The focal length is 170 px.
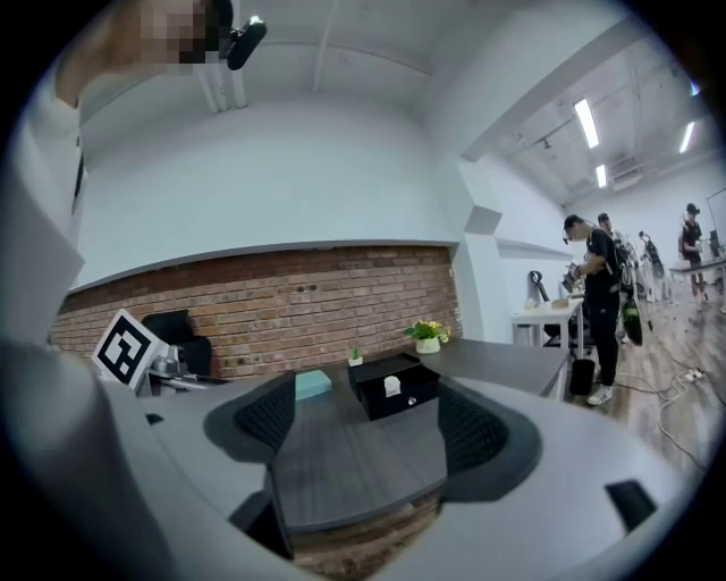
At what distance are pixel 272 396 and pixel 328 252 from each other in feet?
3.245

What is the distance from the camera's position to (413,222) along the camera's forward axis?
41.64 inches

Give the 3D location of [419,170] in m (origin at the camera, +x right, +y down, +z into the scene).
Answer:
(0.419, -0.953, 1.158)

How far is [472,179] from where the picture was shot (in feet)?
3.407

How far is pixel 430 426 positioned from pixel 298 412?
381 millimetres

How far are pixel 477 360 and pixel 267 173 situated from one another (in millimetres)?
1446

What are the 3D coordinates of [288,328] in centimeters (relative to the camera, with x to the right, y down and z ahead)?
(-42.1, 20.2, 87.4)

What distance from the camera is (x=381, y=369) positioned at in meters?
0.569

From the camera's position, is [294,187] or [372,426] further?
[294,187]

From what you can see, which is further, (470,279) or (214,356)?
(470,279)

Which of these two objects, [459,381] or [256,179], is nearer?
[459,381]

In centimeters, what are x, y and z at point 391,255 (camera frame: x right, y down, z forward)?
(17.3, -23.8, 112.5)

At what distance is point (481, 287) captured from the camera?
1.098 metres

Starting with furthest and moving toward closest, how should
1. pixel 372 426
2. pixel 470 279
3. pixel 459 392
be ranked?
pixel 470 279, pixel 372 426, pixel 459 392

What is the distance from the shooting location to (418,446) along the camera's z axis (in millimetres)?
267

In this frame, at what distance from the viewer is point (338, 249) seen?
1019 millimetres

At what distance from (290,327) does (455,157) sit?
1652mm

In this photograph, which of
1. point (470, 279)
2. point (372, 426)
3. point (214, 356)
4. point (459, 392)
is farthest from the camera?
point (470, 279)

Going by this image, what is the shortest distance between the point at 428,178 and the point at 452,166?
8.45 inches

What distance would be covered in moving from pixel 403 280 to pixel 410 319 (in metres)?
0.260

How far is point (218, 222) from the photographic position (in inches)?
27.45

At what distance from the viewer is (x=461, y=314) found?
1228 mm

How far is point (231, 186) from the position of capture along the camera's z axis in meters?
0.733
